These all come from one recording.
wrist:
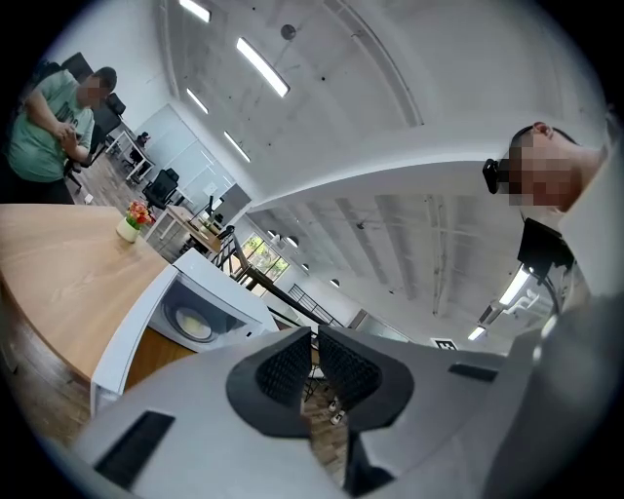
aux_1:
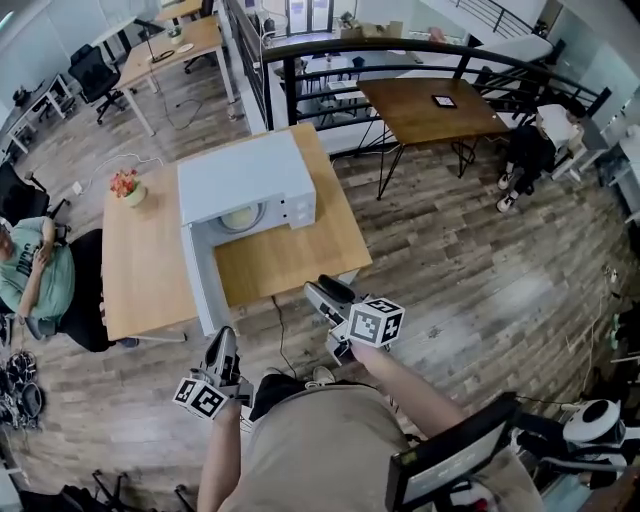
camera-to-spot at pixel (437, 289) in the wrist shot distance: 3.40 meters.
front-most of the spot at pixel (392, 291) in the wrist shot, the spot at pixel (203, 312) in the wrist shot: The spot at pixel (203, 312) in the wrist shot.
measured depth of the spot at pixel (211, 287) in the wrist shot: 0.41 meters.
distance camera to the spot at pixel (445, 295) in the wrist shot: 3.27 meters.
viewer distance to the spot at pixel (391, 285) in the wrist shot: 5.22 meters.
